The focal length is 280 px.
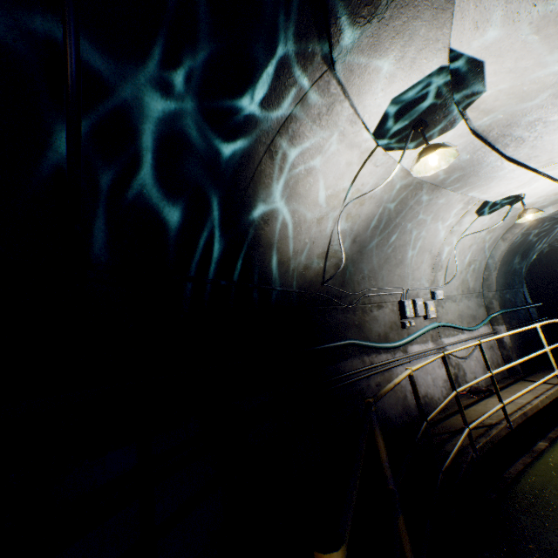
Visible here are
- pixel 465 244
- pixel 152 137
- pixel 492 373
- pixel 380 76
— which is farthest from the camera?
pixel 465 244

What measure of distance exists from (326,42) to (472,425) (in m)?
4.66

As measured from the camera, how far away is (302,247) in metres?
3.88

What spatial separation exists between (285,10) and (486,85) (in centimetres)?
219

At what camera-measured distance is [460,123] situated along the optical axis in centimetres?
318

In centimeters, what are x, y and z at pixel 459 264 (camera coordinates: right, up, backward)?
(455, 36, -705)

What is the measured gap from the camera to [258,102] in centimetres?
226

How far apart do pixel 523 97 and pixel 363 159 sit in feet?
5.40

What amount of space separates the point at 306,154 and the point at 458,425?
4830 millimetres

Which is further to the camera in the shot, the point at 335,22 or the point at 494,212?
the point at 494,212

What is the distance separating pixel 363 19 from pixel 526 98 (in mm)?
2208

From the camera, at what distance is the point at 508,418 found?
4.28 meters

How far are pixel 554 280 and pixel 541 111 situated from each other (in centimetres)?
1199

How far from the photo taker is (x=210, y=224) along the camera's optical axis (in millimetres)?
2518

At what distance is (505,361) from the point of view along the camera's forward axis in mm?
7426

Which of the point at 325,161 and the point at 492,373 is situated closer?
the point at 325,161

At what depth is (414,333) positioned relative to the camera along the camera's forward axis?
5793mm

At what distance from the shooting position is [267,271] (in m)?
3.41

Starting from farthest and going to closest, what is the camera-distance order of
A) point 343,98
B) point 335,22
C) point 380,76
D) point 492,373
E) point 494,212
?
point 494,212 → point 492,373 → point 343,98 → point 380,76 → point 335,22

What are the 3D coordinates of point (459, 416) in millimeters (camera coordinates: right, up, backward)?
(3209, -2447, -4973)

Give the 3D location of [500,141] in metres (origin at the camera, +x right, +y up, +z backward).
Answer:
(3.04, 1.89, -3.83)

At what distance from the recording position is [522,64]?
8.07ft

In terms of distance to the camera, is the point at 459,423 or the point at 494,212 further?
the point at 494,212
